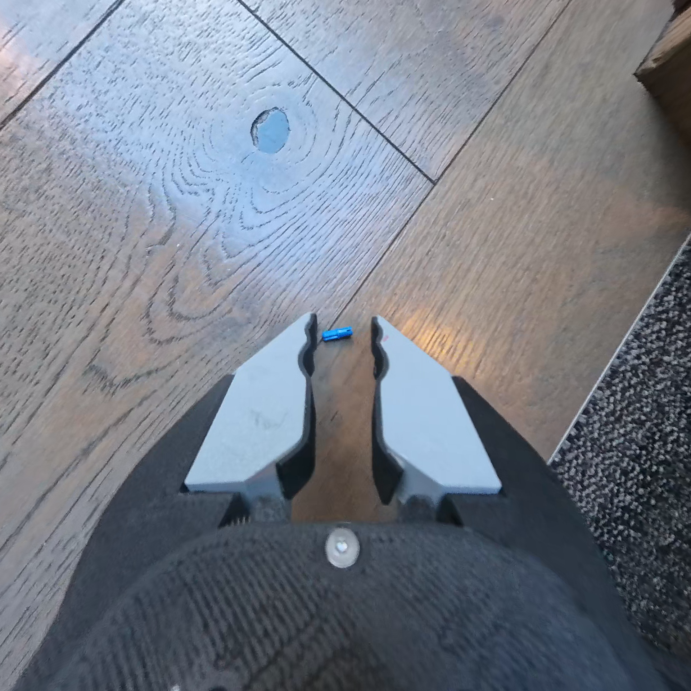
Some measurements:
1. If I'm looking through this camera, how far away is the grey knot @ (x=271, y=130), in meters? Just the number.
0.148
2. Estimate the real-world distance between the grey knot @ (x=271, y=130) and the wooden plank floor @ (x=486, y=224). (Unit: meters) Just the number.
0.131
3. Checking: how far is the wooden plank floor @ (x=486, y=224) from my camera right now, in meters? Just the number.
0.175
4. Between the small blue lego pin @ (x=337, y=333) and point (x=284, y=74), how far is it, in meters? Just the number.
0.136
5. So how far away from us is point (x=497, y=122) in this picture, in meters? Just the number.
0.174
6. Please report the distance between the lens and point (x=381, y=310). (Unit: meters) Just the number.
0.163
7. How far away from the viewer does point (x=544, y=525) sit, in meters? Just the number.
0.056
